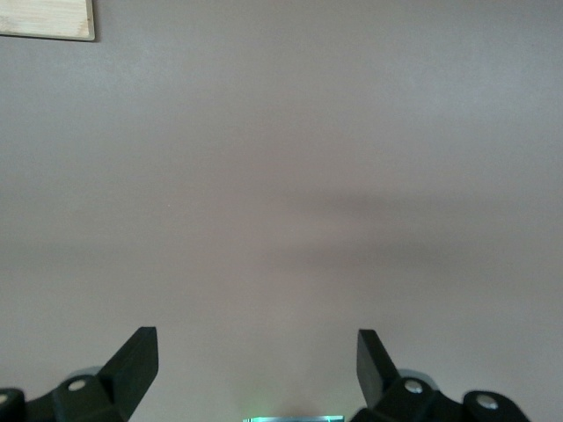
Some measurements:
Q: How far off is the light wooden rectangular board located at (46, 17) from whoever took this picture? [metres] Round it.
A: 0.42
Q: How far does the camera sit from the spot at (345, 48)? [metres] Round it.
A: 0.47
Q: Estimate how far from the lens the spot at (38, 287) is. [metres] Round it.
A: 0.53
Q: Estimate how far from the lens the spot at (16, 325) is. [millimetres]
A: 541
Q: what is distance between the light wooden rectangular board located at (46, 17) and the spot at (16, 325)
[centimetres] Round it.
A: 46
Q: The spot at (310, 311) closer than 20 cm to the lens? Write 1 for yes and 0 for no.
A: 0
